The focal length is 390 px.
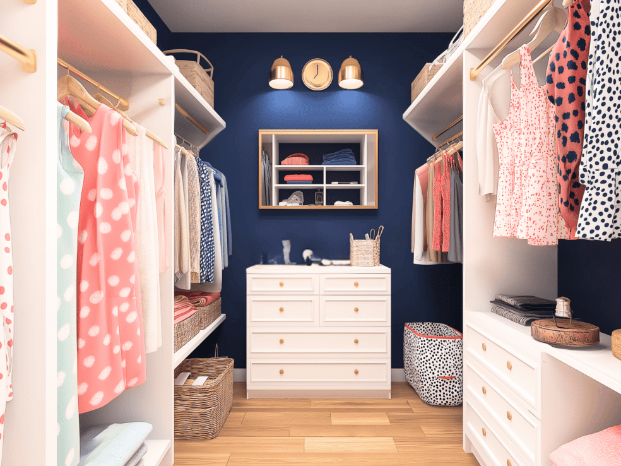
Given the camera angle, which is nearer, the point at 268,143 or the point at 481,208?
the point at 481,208

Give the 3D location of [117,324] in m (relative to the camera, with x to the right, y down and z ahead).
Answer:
(-0.66, 0.31, 1.35)

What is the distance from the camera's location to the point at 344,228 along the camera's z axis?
3.27m

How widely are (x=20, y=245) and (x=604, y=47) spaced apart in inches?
66.5

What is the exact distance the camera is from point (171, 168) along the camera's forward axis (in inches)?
79.1

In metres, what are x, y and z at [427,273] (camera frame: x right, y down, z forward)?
(0.98, 0.34, 3.25)

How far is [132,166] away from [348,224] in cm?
196

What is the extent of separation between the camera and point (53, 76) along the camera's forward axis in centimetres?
111

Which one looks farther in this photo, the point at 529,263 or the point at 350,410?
the point at 350,410

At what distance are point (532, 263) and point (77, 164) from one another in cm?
205

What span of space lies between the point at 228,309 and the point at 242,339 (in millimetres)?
273

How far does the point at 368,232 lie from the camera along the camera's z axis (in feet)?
10.7

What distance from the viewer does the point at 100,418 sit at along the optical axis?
190 centimetres

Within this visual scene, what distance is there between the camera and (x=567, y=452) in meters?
1.25

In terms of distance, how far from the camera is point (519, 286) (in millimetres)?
1992

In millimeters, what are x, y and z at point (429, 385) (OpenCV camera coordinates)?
(811, 1038, 2663)

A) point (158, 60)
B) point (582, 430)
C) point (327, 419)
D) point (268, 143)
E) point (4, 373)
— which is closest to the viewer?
point (4, 373)

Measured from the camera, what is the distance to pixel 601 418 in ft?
4.45

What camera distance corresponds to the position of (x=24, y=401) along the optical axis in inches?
41.6

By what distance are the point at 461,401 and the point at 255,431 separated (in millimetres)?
1377

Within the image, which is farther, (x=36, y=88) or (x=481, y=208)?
(x=481, y=208)

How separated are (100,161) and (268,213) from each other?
1.95 m

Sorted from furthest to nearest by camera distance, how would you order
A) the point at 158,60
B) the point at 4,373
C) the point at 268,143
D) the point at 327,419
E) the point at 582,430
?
the point at 268,143 → the point at 327,419 → the point at 158,60 → the point at 582,430 → the point at 4,373
